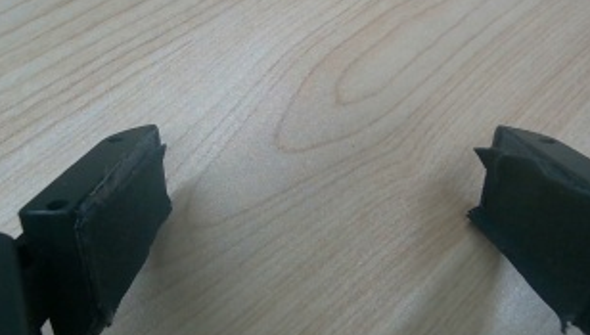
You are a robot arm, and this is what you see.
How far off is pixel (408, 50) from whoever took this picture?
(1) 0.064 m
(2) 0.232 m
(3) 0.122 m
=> (3) 0.122 m
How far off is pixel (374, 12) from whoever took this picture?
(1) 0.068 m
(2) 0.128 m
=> (2) 0.128 m
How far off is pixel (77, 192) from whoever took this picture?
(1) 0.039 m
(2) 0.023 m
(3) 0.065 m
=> (3) 0.065 m
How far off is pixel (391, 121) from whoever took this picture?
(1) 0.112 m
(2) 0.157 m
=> (1) 0.112 m
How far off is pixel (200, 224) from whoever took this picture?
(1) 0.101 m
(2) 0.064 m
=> (1) 0.101 m
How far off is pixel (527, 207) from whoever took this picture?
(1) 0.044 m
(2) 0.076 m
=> (2) 0.076 m
